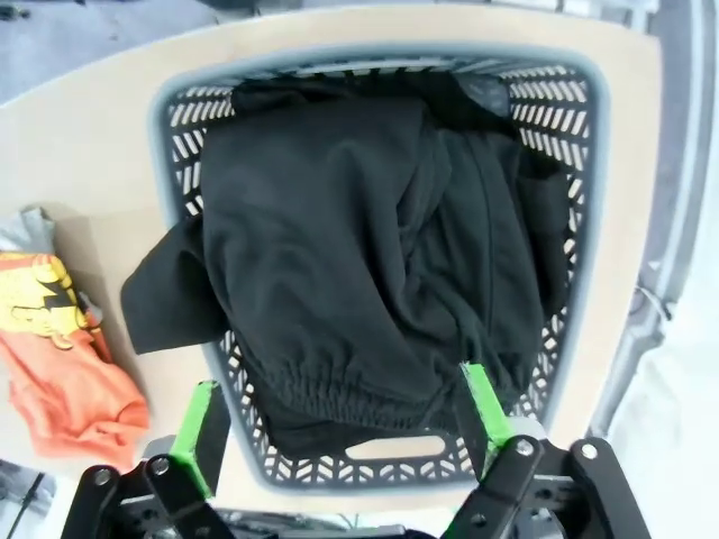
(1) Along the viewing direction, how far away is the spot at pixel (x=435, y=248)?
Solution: 18.8cm
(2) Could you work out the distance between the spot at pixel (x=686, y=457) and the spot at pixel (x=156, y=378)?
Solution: 175.2cm
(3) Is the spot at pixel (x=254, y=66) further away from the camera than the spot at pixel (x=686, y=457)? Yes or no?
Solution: no
